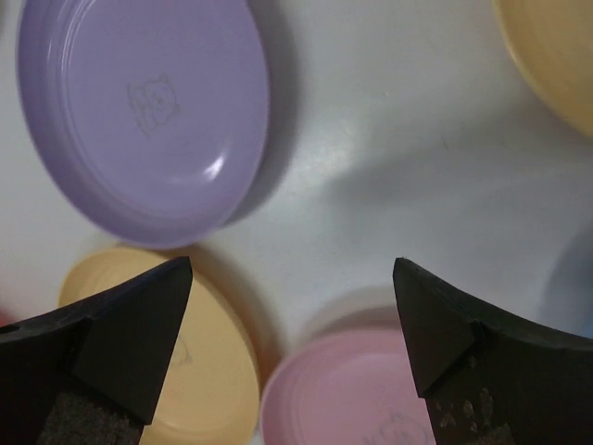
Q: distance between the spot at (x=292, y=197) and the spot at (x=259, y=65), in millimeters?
84 millimeters
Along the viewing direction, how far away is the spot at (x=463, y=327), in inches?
3.2 inches
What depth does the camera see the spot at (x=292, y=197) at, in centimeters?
23.7 centimeters
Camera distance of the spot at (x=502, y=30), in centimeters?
16.1 centimeters
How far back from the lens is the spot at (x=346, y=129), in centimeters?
21.4 centimeters
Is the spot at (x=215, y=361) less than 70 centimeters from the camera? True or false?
true
